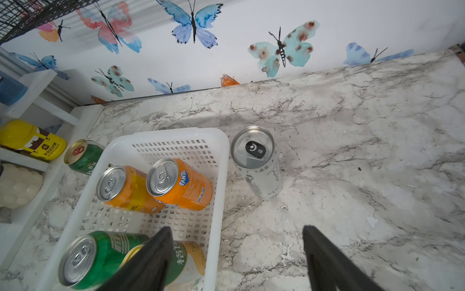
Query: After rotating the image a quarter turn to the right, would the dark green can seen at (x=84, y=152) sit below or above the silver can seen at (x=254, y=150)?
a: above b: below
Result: a
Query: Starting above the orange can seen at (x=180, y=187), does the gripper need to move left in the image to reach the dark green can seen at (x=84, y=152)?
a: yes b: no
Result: a
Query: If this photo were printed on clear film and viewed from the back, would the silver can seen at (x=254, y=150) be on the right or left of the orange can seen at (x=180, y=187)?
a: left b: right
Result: a
